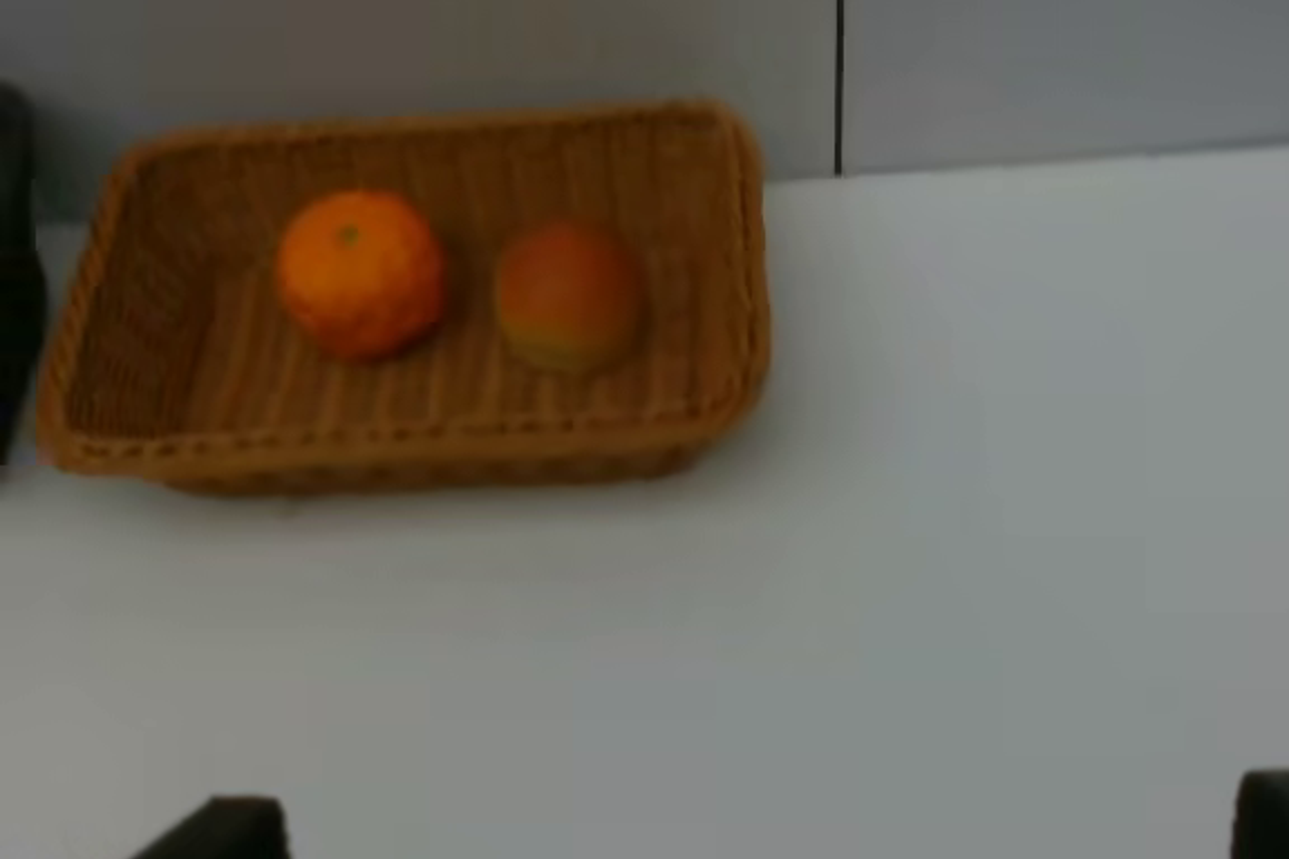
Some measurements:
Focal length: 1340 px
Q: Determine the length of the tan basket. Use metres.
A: 0.29 m
